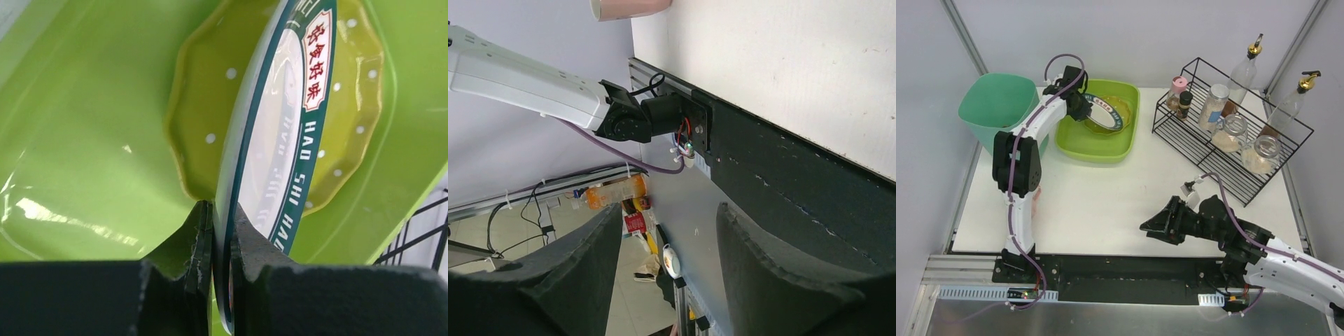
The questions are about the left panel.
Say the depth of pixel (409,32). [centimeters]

Roughly 24.5 cm.

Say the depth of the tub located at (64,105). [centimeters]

Roughly 18.7 cm.

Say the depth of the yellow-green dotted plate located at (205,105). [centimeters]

Roughly 22.2 cm.

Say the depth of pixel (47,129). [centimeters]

Roughly 18.7 cm.

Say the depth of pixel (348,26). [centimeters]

Roughly 24.3 cm.

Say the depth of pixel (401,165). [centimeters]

Roughly 26.8 cm.

